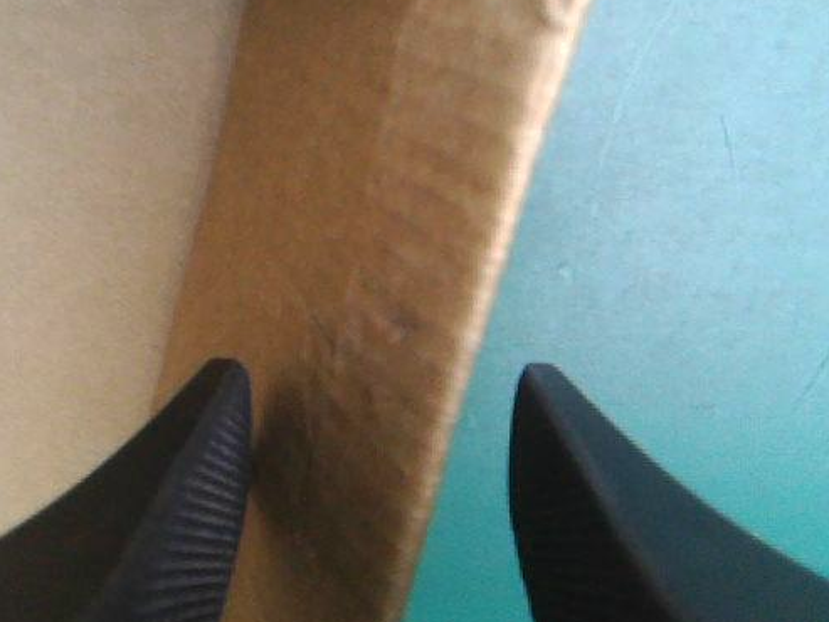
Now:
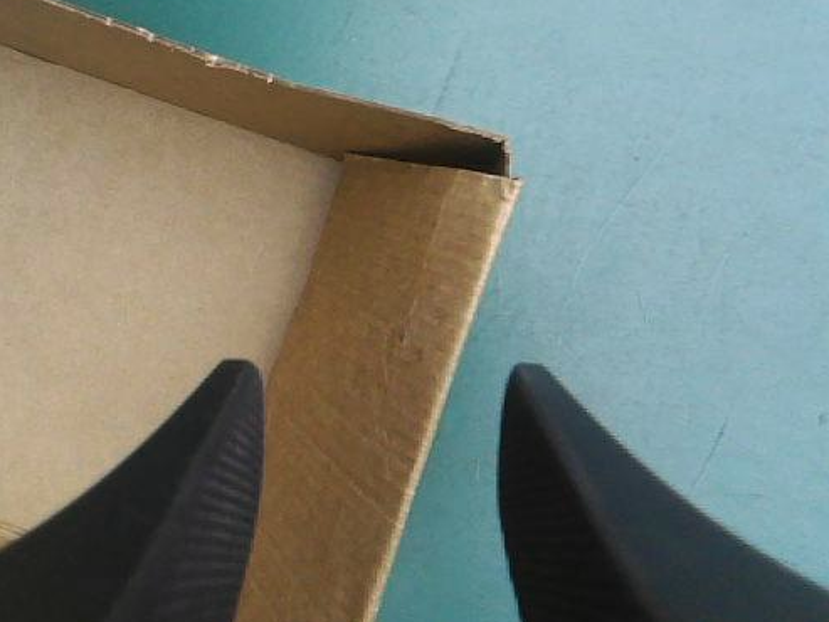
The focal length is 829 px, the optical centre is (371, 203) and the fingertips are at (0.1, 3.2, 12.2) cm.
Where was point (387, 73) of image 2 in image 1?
out of view
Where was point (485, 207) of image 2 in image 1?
[498, 49]
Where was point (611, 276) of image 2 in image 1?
[680, 94]
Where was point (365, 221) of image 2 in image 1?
[278, 68]
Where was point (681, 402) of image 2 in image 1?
[786, 286]
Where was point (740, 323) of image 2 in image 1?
out of view
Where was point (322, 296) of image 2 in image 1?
[226, 209]
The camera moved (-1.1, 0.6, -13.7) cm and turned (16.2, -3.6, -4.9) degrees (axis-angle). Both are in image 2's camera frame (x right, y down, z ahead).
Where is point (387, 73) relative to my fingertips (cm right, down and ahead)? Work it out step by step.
Same point in image 1: out of view, so can't triangulate
Depth by eye ~ 32.7 cm
Right of the camera = (x - centre x) * depth / focal length = (387 - 371) * 32.7 / 829 = 0.6 cm
Down from the camera = (y - centre y) * depth / focal length = (73 - 203) * 32.7 / 829 = -5.1 cm
Offset = (right, down, depth) - fingertips = (0.6, -5.1, 32.7) - (0.1, 3.2, 12.2) = (0.5, -8.3, 20.5) cm
Would the fingertips close on that exact spot? no
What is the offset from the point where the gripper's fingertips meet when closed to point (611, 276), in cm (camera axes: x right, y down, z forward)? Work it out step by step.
Same point in image 1: (680, 94)
Lens distortion: small
Corrected for the turn = (680, 94) rotated by (-16.2, 3.6, 4.9) degrees = (742, 360)
Disparity in x = 742 - 611 = 131 px
Pixels from centre = 742 - 371 = 371 px
Depth = (focal length * move right - pixels from centre * move ahead) / disparity = (829 * (-1.1) - 371 * (-13.7)) / 131 = (-911.9 - (-5082.7)) / 131 = 4170.8 / 131 = 31.8 cm
Right of the camera = (x - centre x) * depth / focal length = (611 - 371) * 31.8 / 829 = 9.2 cm
Down from the camera = (y - centre y) * depth / focal length = (276 - 203) * 31.8 / 829 = 2.8 cm
Offset = (right, down, depth) - fingertips = (9.2, 2.8, 31.8) - (0.1, 3.2, 12.2) = (9.1, -0.4, 19.6) cm
Would the fingertips close on that exact spot? no
